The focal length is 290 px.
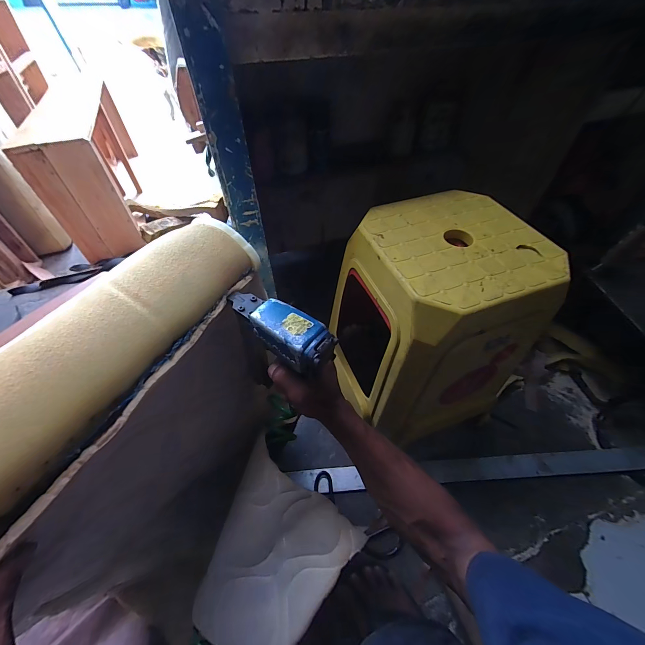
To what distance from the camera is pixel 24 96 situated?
4.705 ft

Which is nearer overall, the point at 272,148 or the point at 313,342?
the point at 313,342

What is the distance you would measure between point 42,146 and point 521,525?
169.9 centimetres

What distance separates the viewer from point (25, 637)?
1.612 ft

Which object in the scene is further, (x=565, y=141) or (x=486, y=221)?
(x=565, y=141)

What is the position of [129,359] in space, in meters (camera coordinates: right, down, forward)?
(-0.179, 0.034, 0.266)

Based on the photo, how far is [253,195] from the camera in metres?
0.476

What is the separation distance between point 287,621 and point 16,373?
17.00 inches

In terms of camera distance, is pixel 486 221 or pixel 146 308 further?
pixel 486 221

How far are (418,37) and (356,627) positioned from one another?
3.083 feet

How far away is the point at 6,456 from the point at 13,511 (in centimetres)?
4.9

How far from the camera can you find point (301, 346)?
0.283 m

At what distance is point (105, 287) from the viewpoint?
11.40 inches

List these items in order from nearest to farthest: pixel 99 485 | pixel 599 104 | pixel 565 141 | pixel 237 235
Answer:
pixel 99 485, pixel 237 235, pixel 599 104, pixel 565 141

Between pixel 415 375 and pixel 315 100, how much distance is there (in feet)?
2.330

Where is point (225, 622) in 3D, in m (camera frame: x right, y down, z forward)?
(-0.132, 0.407, 0.389)

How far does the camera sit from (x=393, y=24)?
396 millimetres

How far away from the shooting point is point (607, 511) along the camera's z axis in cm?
58.8

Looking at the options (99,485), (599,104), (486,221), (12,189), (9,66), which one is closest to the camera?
(99,485)

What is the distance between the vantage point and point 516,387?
2.540ft

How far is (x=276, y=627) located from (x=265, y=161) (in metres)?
0.929

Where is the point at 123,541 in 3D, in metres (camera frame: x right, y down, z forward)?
(-0.276, 0.304, 0.399)

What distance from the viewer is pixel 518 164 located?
30.56 inches
